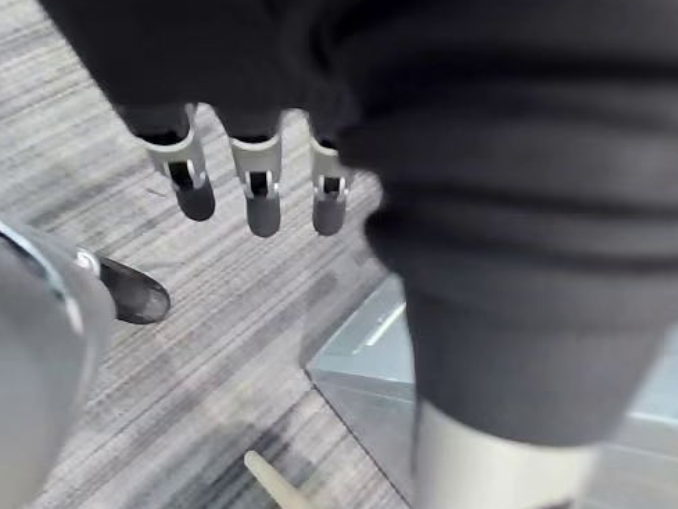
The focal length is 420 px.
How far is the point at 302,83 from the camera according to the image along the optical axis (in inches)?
2.88

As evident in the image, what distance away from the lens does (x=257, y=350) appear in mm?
621

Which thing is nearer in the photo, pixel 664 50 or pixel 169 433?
pixel 664 50

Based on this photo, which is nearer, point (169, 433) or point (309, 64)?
point (309, 64)

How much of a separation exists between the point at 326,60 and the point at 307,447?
66.2 centimetres

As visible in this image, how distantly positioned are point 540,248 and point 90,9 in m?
0.071

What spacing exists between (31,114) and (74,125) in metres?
0.047

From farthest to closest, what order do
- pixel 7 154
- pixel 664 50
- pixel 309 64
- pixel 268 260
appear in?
pixel 268 260 > pixel 7 154 > pixel 309 64 > pixel 664 50

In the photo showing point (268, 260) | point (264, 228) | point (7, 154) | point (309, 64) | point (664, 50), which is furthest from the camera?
point (268, 260)

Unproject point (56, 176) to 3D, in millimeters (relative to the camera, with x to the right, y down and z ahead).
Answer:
(-358, -97, 529)

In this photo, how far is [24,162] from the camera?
1.690 ft

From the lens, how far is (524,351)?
0.061m

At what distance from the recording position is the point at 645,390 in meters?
0.260

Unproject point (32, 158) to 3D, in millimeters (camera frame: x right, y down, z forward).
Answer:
(-380, -117, 520)

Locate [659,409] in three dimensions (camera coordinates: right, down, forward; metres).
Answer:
(0.185, 0.090, 0.244)

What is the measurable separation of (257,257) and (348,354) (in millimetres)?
209

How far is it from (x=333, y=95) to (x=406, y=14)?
0.066ft

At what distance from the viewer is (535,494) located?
0.080 meters

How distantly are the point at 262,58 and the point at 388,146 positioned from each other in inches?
1.12

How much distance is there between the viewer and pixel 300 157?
0.710 metres

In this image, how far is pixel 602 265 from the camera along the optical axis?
5.2 centimetres

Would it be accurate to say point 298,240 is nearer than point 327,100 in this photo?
No

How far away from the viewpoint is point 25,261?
0.604 ft
